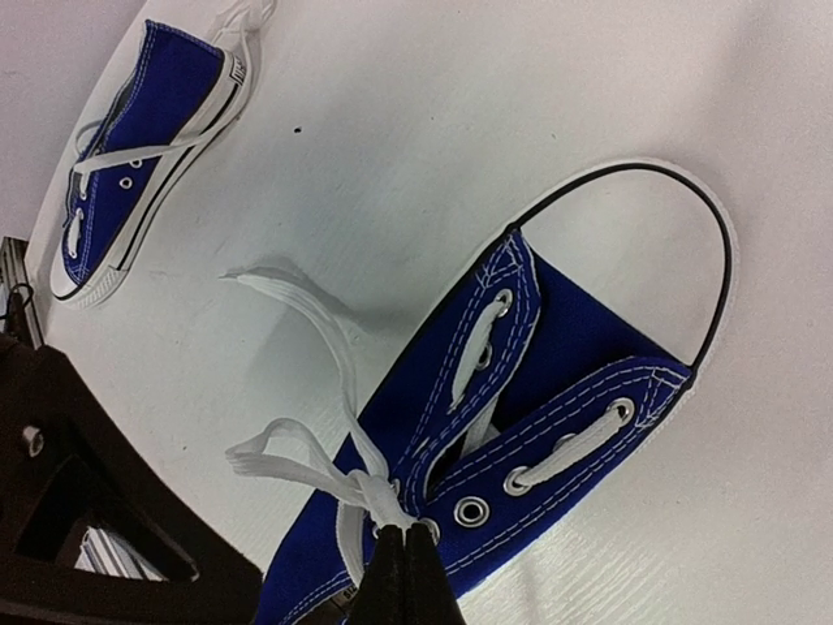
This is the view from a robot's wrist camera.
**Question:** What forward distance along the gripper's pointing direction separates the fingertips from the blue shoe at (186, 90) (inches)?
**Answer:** 8.1

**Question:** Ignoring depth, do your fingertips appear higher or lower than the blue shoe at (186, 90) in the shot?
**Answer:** Lower

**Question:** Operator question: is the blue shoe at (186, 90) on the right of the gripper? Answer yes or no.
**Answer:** No

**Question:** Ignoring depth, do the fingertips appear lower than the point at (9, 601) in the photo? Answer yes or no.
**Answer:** No

